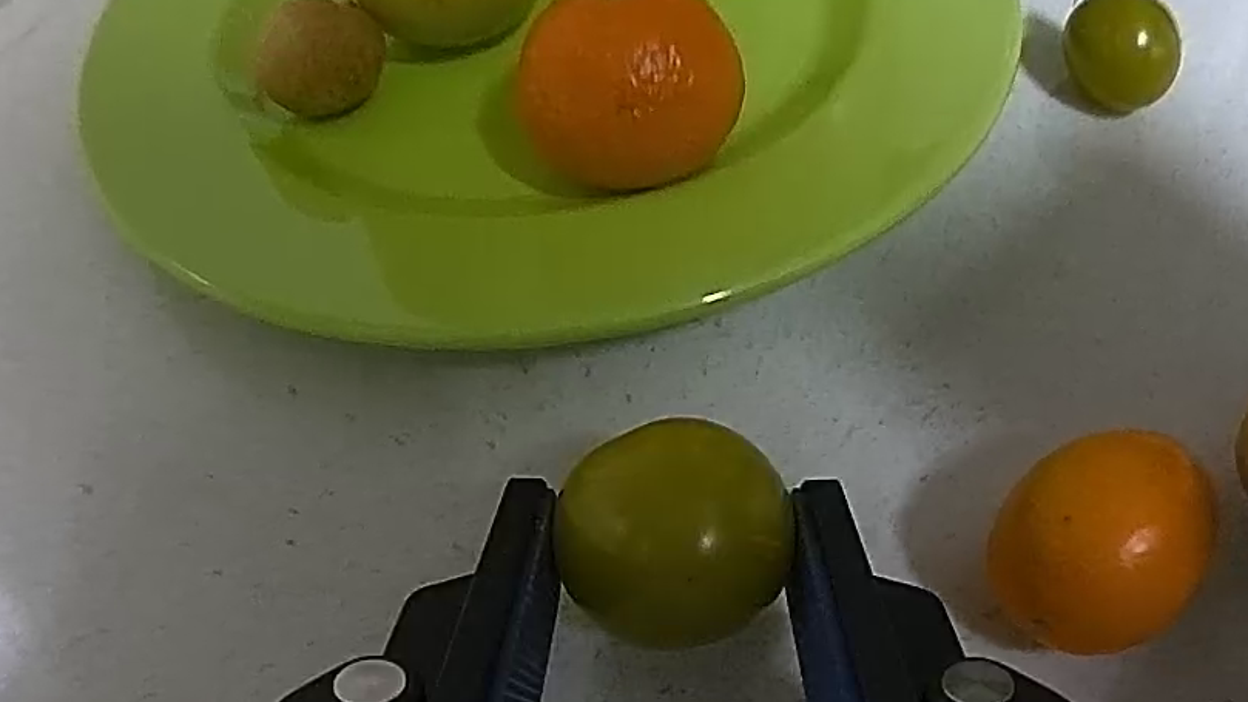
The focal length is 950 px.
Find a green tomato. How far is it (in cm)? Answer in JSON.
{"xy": [676, 526], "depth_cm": 10.4}
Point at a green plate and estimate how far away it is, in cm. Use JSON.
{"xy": [838, 222], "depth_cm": 15.7}
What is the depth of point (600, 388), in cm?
15.9
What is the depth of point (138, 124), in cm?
17.8
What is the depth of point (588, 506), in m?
0.108
